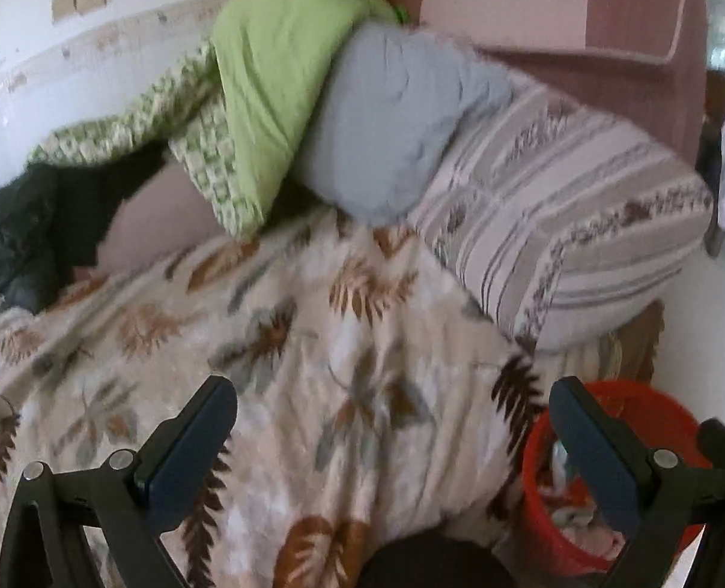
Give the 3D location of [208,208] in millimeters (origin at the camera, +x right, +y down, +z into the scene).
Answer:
(-332, -177, 725)

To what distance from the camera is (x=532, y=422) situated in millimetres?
326

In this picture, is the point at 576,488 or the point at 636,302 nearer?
the point at 576,488

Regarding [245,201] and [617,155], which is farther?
[245,201]

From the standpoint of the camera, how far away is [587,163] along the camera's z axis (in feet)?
1.23

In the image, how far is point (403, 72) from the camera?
0.53 m

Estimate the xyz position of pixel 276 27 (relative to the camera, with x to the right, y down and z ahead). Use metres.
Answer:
(-0.167, -0.469, 0.521)

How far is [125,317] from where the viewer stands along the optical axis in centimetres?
53.3

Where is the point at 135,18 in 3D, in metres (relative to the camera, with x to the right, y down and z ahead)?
(-0.643, -0.721, 0.644)

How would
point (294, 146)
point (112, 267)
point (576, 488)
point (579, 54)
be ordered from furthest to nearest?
point (112, 267), point (294, 146), point (579, 54), point (576, 488)

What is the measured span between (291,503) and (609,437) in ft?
0.92

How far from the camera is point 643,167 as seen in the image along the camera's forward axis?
318 mm

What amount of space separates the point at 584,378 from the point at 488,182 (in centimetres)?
31.6

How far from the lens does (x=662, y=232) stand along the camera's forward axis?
287 mm

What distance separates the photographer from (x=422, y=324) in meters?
0.44

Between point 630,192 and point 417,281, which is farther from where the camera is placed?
point 417,281

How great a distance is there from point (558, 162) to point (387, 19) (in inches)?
19.52

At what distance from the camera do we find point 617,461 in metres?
0.06

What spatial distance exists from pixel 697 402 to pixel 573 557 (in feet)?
2.89

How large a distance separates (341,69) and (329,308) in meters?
0.42

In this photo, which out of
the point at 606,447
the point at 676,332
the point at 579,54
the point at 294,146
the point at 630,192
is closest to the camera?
the point at 606,447

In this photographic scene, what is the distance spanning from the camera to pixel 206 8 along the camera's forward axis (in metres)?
0.74

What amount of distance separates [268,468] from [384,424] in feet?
0.38
